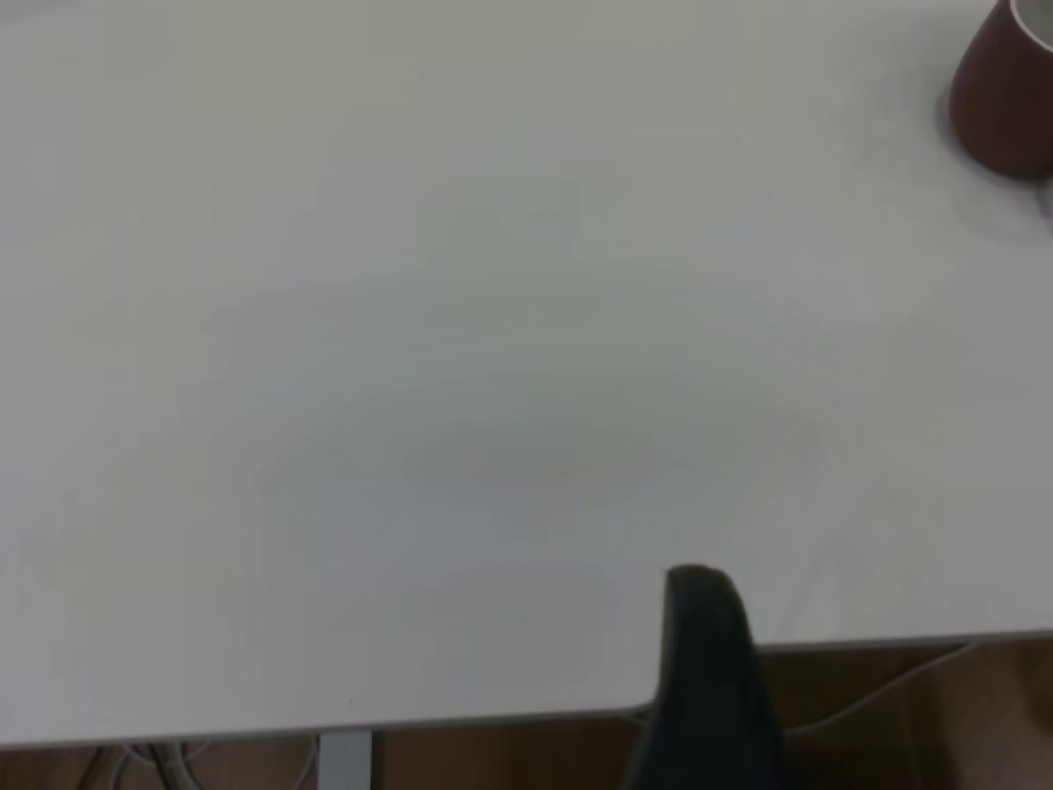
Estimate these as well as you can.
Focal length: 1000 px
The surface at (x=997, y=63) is 2.3 inches above the table.
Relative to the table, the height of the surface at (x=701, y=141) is 0.0 inches.
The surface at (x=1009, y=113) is 1.7 inches above the table.
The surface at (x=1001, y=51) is 2.6 inches above the table.
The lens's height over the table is 18.1 inches.
